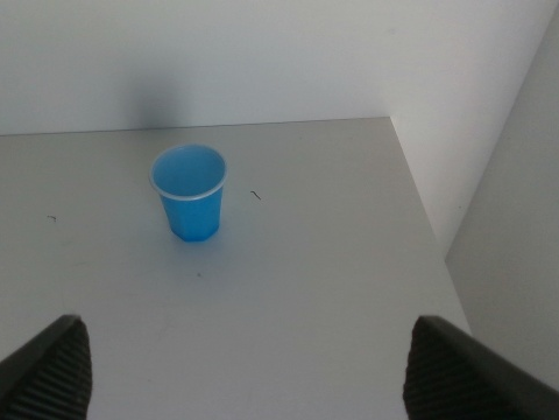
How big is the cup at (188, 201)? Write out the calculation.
Actual size ≈ 9.2 cm
Edge pixels: (188, 145), (188, 240)
Size in pixels = 240 - 145 = 95 px
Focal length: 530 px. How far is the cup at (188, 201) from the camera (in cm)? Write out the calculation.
Depth = focal length * actual size / size in pixels = 530 * 9.2 / 95 = 51.3 cm
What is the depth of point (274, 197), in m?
0.556
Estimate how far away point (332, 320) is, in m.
0.454
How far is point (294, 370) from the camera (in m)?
0.425
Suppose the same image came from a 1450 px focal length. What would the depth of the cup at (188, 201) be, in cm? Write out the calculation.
Depth = focal length * actual size / size in pixels = 1450 * 9.2 / 95 = 140.4 cm
